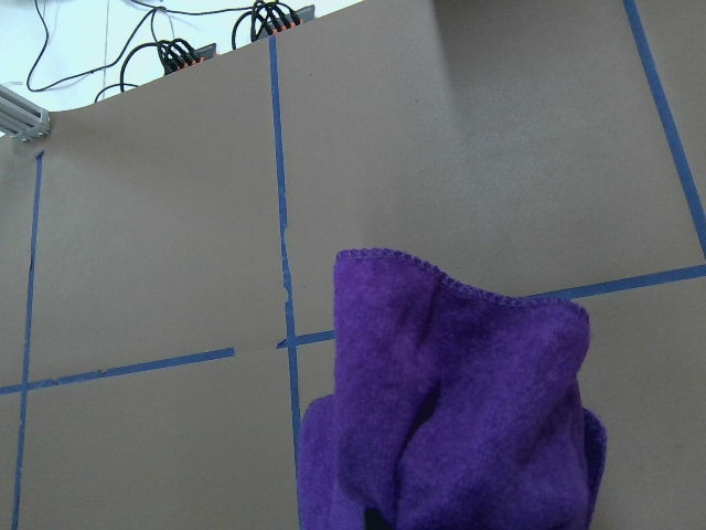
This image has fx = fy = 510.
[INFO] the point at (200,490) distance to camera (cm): 55.2
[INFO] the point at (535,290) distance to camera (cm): 47.8
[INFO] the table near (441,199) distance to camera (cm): 53.2
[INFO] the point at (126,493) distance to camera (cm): 58.4
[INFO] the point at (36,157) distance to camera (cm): 77.5
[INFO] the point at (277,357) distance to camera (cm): 55.6
